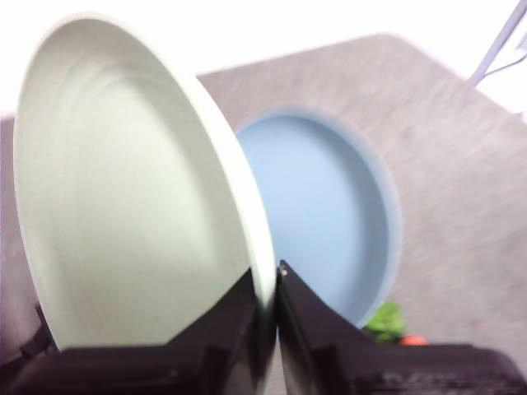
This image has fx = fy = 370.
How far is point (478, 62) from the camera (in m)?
1.32
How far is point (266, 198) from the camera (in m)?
0.35
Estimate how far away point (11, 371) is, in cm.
29.9
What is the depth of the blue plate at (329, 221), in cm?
28.7
